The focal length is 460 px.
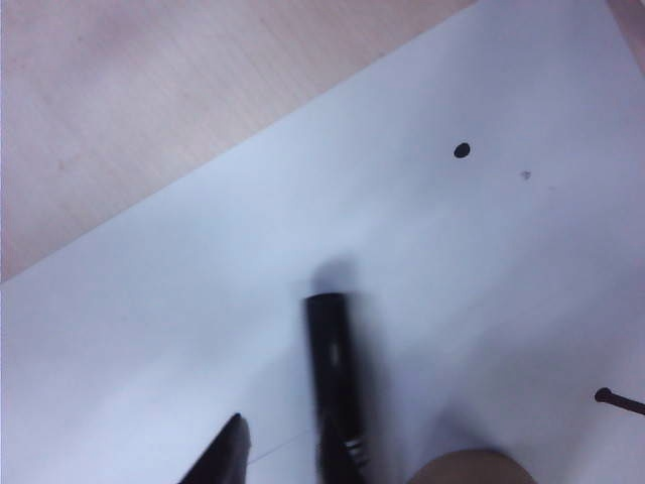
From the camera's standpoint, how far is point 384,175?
15.4 cm

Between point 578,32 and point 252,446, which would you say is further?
point 252,446

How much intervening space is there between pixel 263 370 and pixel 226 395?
1.7 centimetres

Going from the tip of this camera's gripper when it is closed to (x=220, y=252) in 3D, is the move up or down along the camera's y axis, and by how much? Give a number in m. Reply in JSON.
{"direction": "up", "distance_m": 0.033}

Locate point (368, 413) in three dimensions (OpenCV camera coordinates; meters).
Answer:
(0.014, 0.062, 0.164)

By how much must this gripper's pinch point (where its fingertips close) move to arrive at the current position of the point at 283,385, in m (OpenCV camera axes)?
(-0.007, 0.015, 0.068)

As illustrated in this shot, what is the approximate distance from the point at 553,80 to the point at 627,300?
0.078 metres

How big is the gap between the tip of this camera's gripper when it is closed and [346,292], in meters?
0.068

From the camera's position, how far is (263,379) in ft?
0.538

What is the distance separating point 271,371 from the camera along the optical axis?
16.3 centimetres

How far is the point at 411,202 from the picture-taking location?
155mm

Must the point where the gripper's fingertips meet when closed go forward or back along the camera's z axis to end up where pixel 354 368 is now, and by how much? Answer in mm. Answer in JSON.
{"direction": "forward", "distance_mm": 55}

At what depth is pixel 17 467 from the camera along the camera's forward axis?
0.171 m

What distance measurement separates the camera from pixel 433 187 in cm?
15.4

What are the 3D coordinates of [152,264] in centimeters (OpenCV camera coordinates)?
(-6.1, 0.8, 16.0)

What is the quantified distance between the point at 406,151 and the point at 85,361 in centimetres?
13.5

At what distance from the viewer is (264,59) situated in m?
0.151

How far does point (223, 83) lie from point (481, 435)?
0.495 ft

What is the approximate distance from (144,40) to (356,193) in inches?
3.37

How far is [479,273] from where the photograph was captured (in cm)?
15.7

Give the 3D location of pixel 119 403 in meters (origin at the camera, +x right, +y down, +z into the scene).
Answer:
(-0.076, 0.059, 0.167)

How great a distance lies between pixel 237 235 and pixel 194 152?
0.103 ft

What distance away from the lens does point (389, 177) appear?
15.4 centimetres
